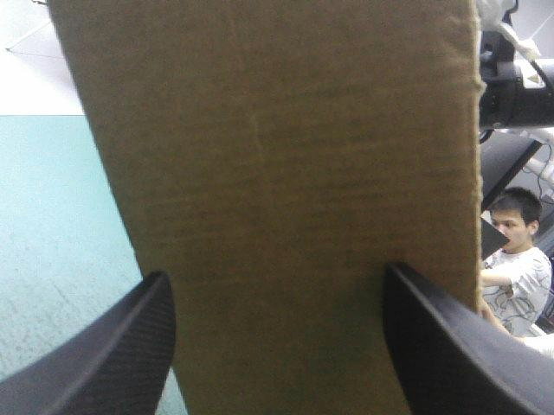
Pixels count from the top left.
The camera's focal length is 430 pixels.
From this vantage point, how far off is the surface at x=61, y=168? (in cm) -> ~59.5 cm
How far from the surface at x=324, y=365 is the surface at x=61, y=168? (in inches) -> ~22.0 in
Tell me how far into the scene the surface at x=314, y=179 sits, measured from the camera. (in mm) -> ~117 mm
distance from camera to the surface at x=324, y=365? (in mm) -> ~134 mm
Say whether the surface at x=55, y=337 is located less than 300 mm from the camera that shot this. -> No
